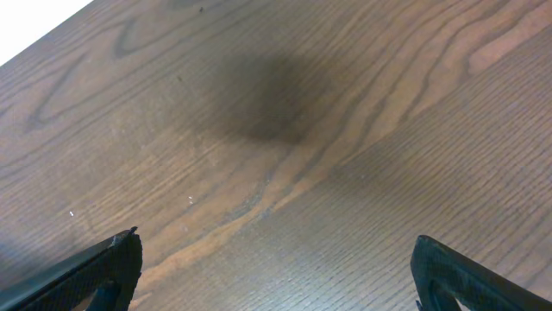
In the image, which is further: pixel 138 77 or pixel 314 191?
pixel 138 77

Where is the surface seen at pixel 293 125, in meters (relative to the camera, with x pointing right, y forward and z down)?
(0.020, 0.274, -0.028)

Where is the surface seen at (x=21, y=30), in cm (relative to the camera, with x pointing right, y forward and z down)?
(-32.5, 35.7, -15.9)

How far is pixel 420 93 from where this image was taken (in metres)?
0.26

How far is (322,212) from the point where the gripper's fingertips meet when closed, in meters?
0.17

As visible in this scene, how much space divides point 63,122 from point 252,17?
0.25 meters

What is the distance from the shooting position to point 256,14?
308 millimetres

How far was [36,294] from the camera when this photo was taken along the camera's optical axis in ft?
0.20

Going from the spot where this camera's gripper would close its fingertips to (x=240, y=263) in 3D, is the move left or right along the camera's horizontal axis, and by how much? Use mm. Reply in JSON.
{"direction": "left", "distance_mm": 30}

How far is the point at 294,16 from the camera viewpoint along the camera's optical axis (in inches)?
11.78

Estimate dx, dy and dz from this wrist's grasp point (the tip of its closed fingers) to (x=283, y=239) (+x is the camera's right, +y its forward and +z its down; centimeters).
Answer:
(0.9, 15.8, 4.2)

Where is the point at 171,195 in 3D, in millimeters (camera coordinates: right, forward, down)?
(-103, 280, 41)

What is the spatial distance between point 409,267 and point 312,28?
0.24m

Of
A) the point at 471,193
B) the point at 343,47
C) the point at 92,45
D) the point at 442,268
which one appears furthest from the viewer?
the point at 92,45

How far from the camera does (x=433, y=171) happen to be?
0.799 ft

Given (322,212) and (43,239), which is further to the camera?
(43,239)

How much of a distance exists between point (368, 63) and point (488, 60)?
0.349 ft

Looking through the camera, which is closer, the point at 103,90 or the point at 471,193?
the point at 471,193

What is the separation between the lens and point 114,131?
307 millimetres

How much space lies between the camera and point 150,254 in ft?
0.89

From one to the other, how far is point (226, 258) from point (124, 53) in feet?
0.86

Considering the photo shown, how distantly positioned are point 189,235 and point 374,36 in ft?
0.88

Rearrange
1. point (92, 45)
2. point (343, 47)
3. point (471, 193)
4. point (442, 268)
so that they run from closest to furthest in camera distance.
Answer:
1. point (442, 268)
2. point (471, 193)
3. point (343, 47)
4. point (92, 45)

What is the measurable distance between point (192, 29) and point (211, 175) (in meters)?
0.17

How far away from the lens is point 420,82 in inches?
10.31

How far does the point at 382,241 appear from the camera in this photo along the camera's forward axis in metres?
0.24

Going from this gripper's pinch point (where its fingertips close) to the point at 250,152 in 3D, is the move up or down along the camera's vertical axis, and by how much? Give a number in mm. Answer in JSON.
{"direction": "up", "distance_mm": 37}
